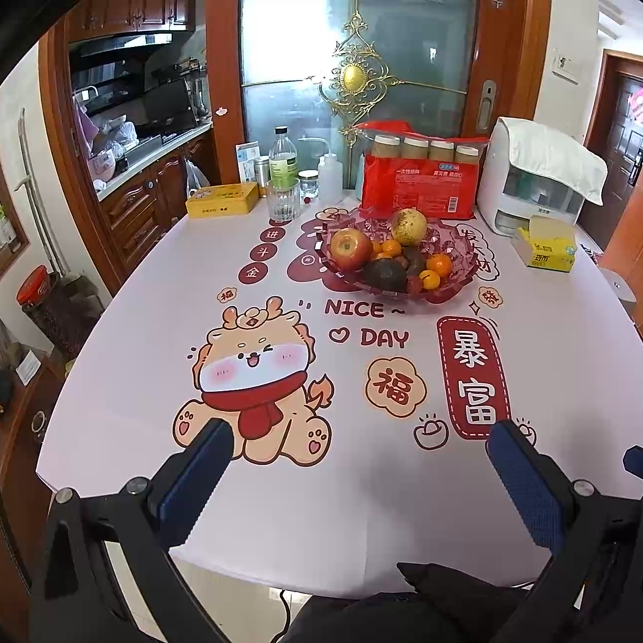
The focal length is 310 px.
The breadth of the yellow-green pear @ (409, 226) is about 2.6 inches.
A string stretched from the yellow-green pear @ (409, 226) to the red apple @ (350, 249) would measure 5.3 inches.
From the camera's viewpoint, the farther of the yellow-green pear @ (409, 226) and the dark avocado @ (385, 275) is the yellow-green pear.
